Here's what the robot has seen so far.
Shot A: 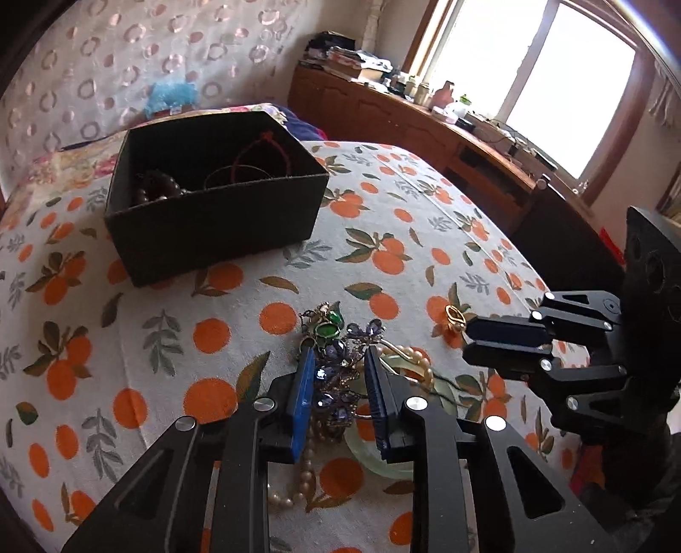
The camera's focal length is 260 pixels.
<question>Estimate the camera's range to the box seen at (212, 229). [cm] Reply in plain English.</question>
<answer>Approximately 12.7 centimeters.</answer>
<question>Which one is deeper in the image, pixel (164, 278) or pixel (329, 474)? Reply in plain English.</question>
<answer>Looks like pixel (164, 278).</answer>
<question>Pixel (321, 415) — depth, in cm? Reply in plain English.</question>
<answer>The camera is 11.2 centimeters from pixel (321, 415).</answer>
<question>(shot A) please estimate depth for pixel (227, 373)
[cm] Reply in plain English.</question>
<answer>It's roughly 11.6 centimeters from the lens.</answer>
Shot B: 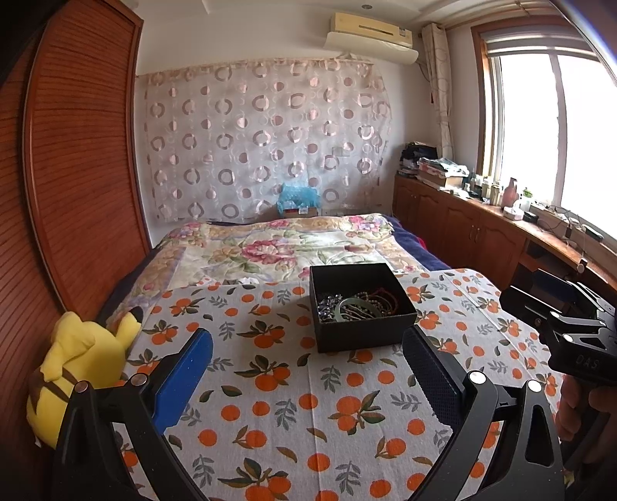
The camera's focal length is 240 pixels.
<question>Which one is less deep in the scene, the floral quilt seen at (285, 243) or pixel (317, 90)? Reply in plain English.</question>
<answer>The floral quilt seen at (285, 243) sits closer.</answer>
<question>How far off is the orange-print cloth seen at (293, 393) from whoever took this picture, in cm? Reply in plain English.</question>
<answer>It's 23.7 centimeters away.</answer>
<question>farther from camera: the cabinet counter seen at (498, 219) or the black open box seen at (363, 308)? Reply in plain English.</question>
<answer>My answer is the cabinet counter.</answer>
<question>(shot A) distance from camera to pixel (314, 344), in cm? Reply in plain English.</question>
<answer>It's about 13.5 centimeters away.</answer>
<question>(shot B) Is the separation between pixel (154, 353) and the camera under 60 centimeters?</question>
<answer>Yes</answer>
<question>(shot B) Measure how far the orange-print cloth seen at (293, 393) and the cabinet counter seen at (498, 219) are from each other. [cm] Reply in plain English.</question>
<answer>Just about 146.3 centimeters.</answer>
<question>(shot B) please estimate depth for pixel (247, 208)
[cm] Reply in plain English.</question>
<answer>207.0 centimeters.</answer>
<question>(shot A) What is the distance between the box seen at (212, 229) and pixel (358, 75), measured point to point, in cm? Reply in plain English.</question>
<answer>roughly 172.5 centimeters</answer>
